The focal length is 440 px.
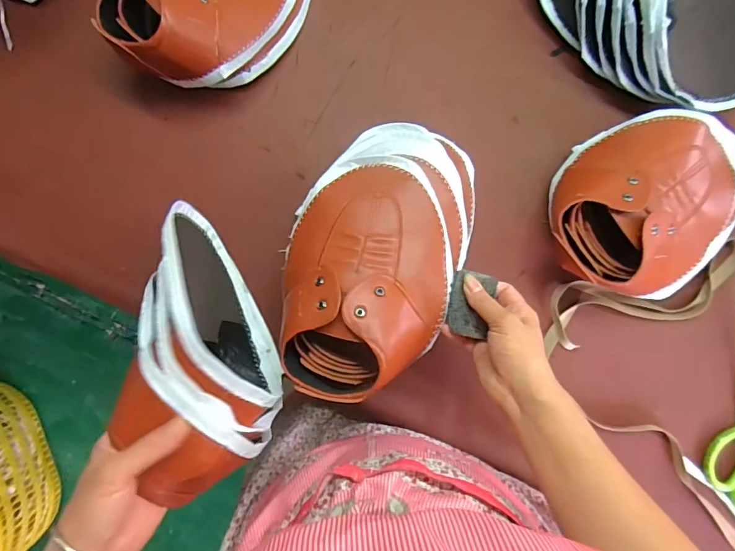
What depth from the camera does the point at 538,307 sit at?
56.0 cm

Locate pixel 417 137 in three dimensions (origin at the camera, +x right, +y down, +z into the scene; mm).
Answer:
(61, -170, 540)

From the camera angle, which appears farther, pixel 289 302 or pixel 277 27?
pixel 277 27

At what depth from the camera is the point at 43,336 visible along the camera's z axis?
1375 mm

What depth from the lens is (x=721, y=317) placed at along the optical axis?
536 millimetres

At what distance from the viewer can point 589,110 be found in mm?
571

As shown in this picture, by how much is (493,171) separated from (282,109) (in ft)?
0.957

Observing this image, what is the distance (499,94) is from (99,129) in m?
0.527

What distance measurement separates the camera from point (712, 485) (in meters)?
0.541

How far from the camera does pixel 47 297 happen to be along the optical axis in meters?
1.330

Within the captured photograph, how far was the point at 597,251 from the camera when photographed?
487mm

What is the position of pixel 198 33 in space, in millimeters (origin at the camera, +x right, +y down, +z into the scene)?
(-196, -282, 510)

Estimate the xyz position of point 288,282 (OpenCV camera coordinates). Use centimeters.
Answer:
(-8.7, 0.8, 48.4)

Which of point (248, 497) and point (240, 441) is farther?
point (248, 497)

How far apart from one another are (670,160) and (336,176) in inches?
15.36

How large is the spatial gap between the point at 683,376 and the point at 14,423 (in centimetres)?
152.2

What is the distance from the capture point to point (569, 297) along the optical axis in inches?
22.01

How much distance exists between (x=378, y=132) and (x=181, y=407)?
38.8 centimetres

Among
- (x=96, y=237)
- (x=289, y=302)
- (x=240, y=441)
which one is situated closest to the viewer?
(x=240, y=441)

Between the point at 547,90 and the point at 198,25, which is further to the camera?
the point at 547,90

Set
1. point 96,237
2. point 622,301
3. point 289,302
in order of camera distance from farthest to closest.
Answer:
point 96,237 > point 622,301 > point 289,302

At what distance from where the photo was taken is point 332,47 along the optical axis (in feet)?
1.924

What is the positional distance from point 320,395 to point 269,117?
376 mm
